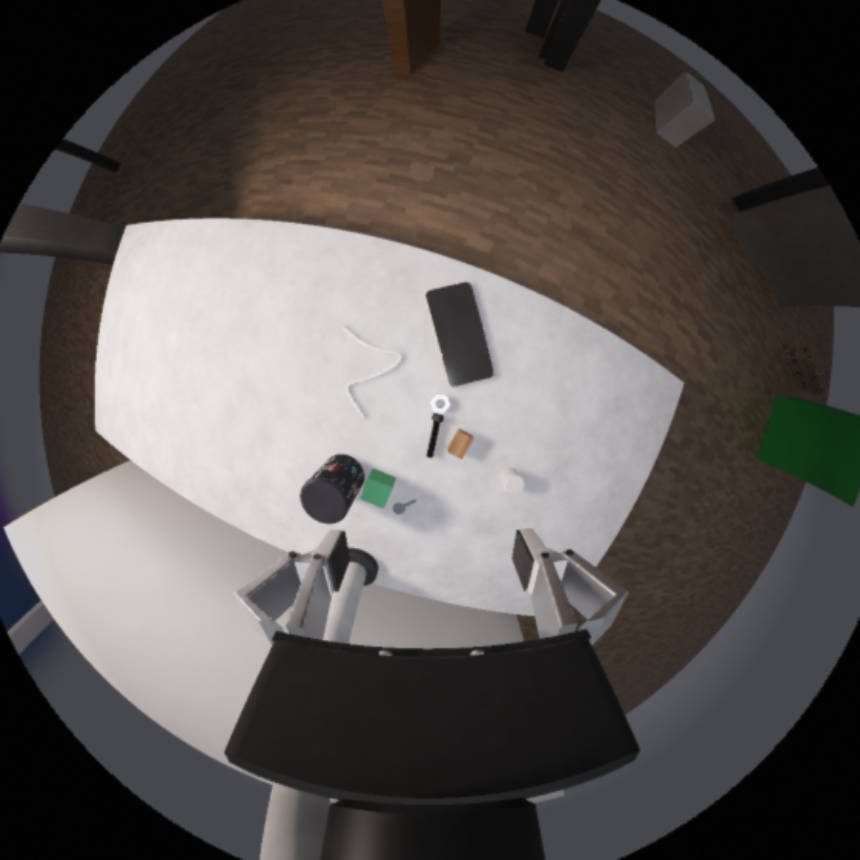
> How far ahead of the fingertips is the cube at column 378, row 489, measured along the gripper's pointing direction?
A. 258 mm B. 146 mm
A
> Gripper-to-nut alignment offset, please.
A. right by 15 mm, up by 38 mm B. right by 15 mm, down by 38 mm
A
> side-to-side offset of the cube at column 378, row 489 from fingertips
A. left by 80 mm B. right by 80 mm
A
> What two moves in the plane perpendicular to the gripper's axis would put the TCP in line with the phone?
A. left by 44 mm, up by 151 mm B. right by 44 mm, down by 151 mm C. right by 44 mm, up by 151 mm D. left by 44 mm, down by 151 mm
C
